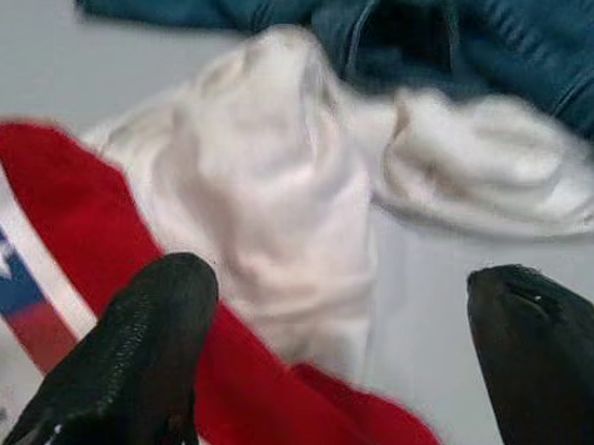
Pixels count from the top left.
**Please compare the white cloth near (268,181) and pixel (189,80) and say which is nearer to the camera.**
white cloth near (268,181)

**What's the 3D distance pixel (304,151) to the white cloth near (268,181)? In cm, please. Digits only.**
1.9

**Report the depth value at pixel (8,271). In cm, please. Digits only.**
15.1

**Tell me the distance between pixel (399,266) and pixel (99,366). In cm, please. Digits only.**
14.8

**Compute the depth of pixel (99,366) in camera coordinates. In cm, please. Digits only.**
6.3

